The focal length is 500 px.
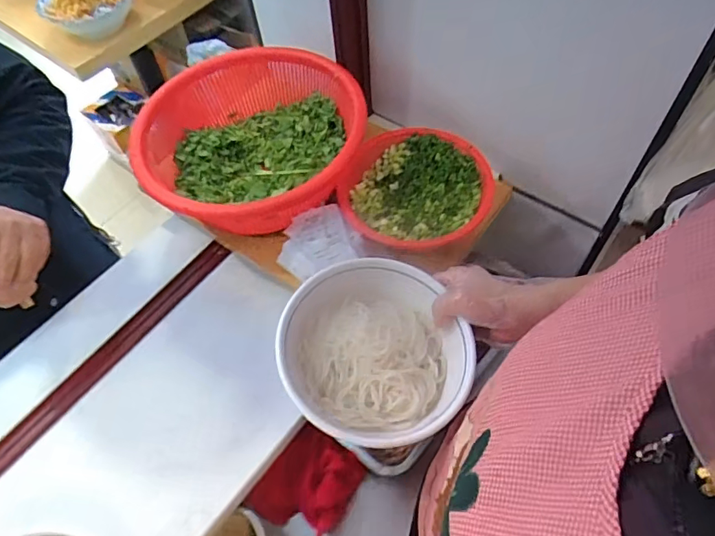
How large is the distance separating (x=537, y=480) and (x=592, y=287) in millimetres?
130

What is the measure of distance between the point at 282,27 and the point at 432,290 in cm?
48.7

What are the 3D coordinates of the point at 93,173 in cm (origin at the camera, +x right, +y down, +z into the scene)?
(-93.9, -33.5, 178.0)

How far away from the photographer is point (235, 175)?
0.765 metres

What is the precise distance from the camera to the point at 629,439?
232 millimetres

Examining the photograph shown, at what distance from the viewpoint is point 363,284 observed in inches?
21.60

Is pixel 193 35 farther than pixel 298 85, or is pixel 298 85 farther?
pixel 193 35

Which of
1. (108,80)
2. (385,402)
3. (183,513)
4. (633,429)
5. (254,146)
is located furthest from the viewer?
(108,80)

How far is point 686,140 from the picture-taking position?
54.0 centimetres

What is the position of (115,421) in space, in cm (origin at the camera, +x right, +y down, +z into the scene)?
(-29.9, 19.0, 61.8)

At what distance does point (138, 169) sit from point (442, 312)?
418 mm

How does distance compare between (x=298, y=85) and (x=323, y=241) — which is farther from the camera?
(x=298, y=85)

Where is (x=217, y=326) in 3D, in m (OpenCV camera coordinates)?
(-0.187, 0.078, 0.670)

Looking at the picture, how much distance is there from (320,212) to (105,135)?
137.9 centimetres

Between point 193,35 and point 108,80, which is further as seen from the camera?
point 108,80

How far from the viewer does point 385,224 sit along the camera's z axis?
2.216 ft

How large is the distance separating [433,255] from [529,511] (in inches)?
18.30

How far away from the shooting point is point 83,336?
0.718 m

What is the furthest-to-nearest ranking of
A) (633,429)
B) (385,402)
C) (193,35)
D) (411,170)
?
1. (193,35)
2. (411,170)
3. (385,402)
4. (633,429)

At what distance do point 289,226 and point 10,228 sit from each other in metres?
0.343

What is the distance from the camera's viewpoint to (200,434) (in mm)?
614

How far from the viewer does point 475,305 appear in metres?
0.480

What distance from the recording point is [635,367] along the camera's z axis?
0.256m
